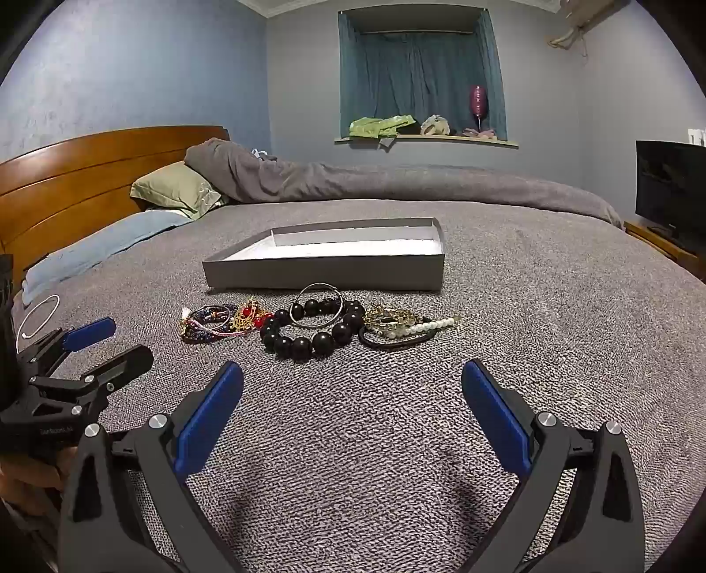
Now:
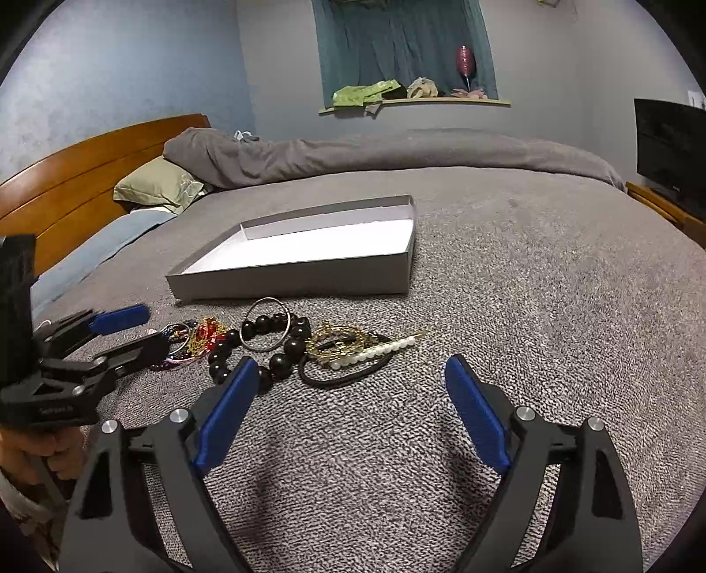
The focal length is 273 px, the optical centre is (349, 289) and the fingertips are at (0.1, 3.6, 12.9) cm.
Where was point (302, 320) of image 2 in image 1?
[354, 302]
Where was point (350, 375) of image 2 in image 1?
[405, 342]
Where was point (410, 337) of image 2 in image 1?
[450, 319]
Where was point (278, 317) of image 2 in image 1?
[328, 301]
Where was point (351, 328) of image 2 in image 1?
[399, 310]
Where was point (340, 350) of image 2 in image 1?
[395, 323]
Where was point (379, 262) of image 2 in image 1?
[419, 262]
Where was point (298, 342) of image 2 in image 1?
[356, 316]
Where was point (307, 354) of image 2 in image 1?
[365, 326]
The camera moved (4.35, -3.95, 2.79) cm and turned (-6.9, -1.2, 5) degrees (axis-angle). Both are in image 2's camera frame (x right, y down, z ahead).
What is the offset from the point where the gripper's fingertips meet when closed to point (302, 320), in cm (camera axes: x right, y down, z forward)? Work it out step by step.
Match in image 1: (354, 302)
Lens distortion: small
Corrected for the turn = (354, 302) rotated by (6.9, 1.2, -5) degrees = (359, 268)
Disparity in x = 359 - 302 = 57 px
Pixels from centre = 359 - 349 = 10 px
Depth = (focal length * move right - pixels from centre * move ahead) / disparity = (273 * 4.35 - 10 * 2.79) / 57 = (1187.55 - 27.9) / 57 = 1159.65 / 57 = 20.3 cm
Right of the camera = (x - centre x) * depth / focal length = (302 - 349) * 20.3 / 273 = -3.5 cm
Down from the camera = (y - centre y) * depth / focal length = (320 - 289) * 20.3 / 273 = 2.3 cm
Offset = (right, down, depth) - fingertips = (-3.5, 2.3, 20.3) - (0.1, 3.6, 12.9) = (-3.6, -1.3, 7.4) cm
If I closed now, would that point be between the fingertips? no
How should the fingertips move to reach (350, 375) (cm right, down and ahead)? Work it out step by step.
Match in image 1: (405, 342)
Lens distortion: small
Corrected for the turn = (405, 342) rotated by (6.9, 1.2, -5) degrees = (413, 303)
Disparity in y = 303 - 375 = -72 px
Pixels from centre = 303 - 289 = 14 px
Depth = (focal length * move down - pixels from centre * move ahead) / disparity = (273 * (-3.95) - 14 * 2.79) / (-72) = (-1078.35 - 39.06) / (-72) = -1117.41 / (-72) = 15.5 cm
Right of the camera ≈ 0.1 cm
Down from the camera ≈ 5.1 cm
Offset = (right, down, depth) - fingertips = (0.1, 5.1, 15.5) - (0.1, 3.6, 12.9) = (0.0, 1.5, 2.6) cm
If I closed now, would that point be between the fingertips? no
